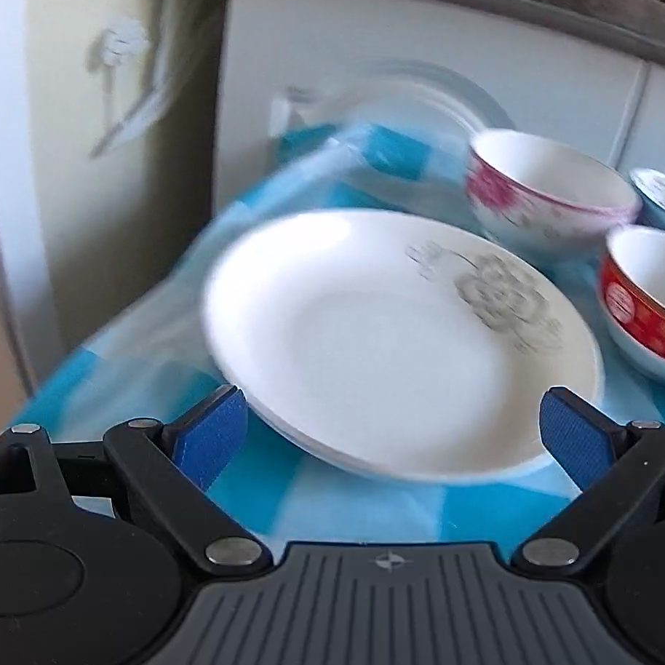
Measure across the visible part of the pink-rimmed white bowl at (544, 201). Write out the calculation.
Real span: about 9.5 cm
Edges: (469, 163), (608, 232)
Span in pixels = sqrt((608 - 469)^2 + (232 - 163)^2) = 155 px
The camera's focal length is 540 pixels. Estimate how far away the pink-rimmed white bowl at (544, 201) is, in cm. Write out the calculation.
Depth = focal length * real span / span in pixels = 540 * 9.5 / 155 = 33.1 cm
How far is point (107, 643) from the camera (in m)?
0.039
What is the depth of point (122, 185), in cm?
48.0
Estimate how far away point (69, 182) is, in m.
0.397
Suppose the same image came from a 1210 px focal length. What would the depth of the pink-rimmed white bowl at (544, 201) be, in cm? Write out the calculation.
Depth = focal length * real span / span in pixels = 1210 * 9.5 / 155 = 74.2 cm
